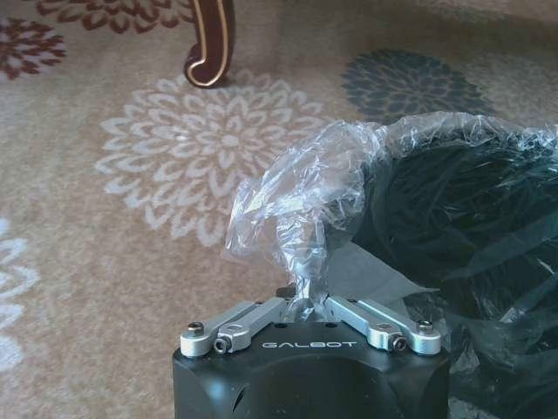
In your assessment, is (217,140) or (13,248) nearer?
(13,248)

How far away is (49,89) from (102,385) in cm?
55.3

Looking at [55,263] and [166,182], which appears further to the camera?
[166,182]

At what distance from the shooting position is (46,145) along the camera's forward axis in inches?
22.56

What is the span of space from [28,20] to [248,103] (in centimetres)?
52.9

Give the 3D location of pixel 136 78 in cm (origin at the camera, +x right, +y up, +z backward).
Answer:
(-29.6, 27.9, -69.9)

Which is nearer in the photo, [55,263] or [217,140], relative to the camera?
[55,263]

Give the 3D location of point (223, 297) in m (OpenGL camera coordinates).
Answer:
(-0.079, -0.115, -0.475)

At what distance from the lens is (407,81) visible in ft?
2.75

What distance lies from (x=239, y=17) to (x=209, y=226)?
2.095 feet

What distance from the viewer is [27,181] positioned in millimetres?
531

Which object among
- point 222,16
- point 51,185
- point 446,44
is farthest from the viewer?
point 446,44

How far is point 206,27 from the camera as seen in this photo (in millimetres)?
609

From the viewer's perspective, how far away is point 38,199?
0.52m

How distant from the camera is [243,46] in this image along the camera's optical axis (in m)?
0.82

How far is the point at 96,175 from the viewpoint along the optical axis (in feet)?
1.82

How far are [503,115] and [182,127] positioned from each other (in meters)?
0.74

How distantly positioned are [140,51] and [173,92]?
15.5cm

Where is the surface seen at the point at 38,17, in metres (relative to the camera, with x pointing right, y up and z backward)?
(-0.542, 0.441, -0.762)

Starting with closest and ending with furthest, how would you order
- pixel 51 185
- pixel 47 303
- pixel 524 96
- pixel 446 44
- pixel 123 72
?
1. pixel 47 303
2. pixel 51 185
3. pixel 123 72
4. pixel 524 96
5. pixel 446 44

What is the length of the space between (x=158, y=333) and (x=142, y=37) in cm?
67.3

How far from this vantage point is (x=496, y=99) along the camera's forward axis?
0.85 metres

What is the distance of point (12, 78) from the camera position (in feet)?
2.13
